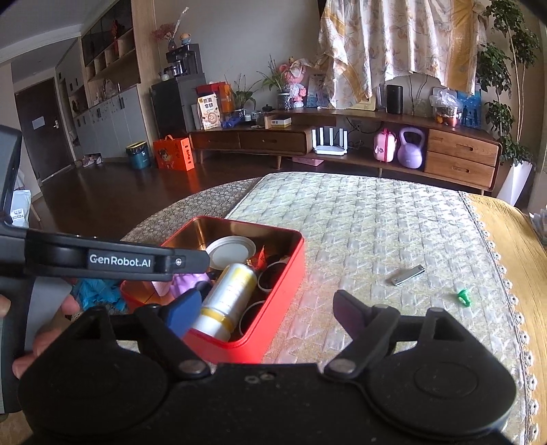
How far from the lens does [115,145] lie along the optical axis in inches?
117.14

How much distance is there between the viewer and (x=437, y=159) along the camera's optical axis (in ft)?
4.23

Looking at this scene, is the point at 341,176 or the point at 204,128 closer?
the point at 341,176

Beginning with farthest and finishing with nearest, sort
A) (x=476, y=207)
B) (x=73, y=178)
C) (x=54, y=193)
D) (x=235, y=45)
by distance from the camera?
(x=73, y=178) → (x=54, y=193) → (x=235, y=45) → (x=476, y=207)

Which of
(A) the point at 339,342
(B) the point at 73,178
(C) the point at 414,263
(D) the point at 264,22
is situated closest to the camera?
(A) the point at 339,342

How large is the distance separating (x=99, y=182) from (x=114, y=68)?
1604 mm

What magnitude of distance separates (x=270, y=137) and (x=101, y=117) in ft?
9.27

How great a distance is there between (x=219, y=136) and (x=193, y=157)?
43.4cm

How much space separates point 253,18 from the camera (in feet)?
5.18

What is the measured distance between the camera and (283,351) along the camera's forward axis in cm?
25.7

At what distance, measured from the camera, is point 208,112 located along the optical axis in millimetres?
2080

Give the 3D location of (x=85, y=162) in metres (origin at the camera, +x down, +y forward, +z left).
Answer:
(-1.278, 3.597, 3.280)

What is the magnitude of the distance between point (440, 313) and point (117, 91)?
3.83 m

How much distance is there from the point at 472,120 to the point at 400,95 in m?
0.57

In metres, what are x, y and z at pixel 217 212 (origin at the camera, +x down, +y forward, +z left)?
(-0.045, 0.539, 0.109)

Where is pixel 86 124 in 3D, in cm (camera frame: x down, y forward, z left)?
(-181.7, 316.0, 302.8)

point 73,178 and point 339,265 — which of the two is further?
point 73,178

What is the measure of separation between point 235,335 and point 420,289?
24.8 cm

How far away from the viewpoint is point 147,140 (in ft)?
8.35

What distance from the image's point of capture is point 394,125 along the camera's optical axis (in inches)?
56.58

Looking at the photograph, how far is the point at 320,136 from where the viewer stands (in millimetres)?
1785

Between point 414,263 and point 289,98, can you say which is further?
point 289,98

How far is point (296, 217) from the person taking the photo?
0.48 m
